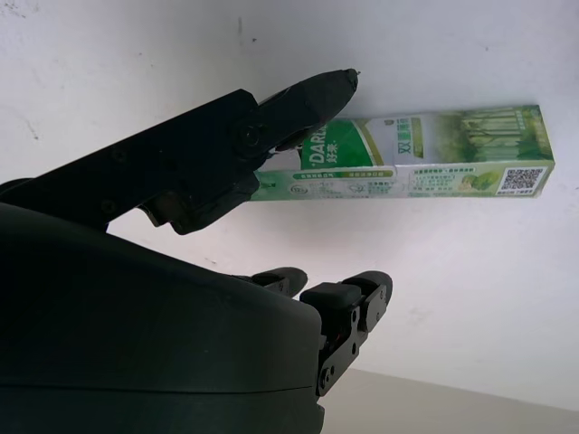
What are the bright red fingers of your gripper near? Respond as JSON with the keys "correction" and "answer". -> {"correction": "The gripper's fingers are black, not bright red.", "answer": "They are near a long, narrow printed carton."}
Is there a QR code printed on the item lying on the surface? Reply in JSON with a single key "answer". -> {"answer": "yes"}
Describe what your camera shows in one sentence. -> My black mechanical fingers are reaching over a long, narrow green toothpaste box that lies on a white surface.
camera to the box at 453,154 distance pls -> about 147 millimetres
